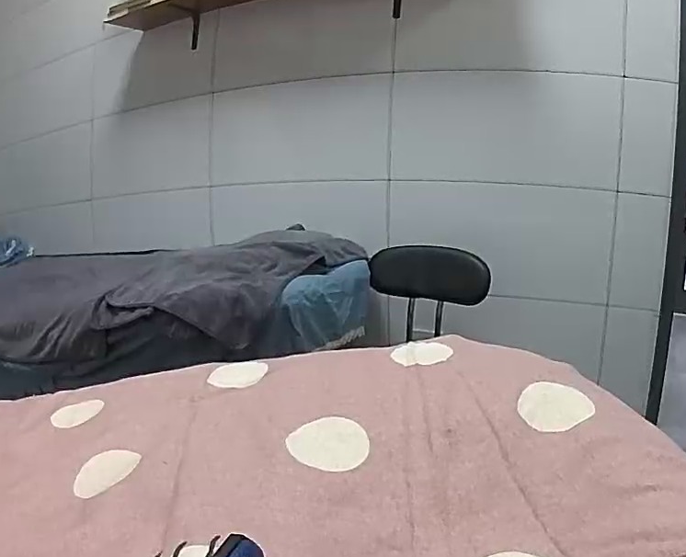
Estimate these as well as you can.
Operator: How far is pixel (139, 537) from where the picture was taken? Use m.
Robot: Maybe 0.350 m.
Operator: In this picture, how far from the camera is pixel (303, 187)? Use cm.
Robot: Pixel (303, 187) sits about 166.3 cm away.
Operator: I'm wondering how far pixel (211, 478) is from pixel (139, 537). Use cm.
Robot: Around 8.1 cm.
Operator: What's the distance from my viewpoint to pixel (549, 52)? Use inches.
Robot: That's 51.3 in.
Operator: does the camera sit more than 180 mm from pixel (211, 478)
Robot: yes
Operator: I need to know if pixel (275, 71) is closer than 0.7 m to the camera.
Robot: no
